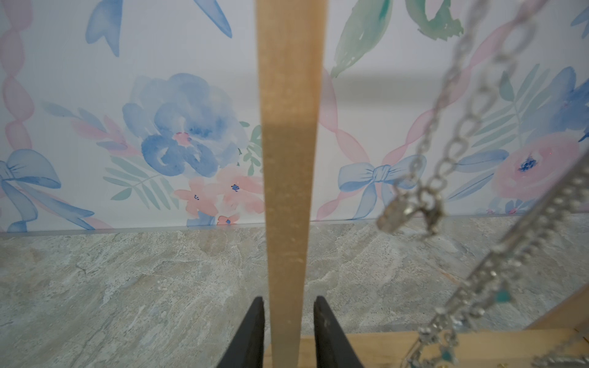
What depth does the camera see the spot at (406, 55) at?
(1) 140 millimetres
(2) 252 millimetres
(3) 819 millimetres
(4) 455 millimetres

2

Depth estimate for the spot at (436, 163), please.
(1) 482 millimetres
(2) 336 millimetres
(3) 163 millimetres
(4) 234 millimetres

2

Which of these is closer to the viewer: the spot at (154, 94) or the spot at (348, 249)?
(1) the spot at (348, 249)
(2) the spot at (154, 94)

2

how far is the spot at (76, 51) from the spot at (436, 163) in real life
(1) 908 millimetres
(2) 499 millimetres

2

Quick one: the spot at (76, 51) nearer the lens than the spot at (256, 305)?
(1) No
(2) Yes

1

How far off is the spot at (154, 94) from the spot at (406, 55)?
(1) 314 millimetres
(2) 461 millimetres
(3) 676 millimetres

1

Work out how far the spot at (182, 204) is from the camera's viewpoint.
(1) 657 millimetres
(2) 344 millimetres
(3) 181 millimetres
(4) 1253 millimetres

2

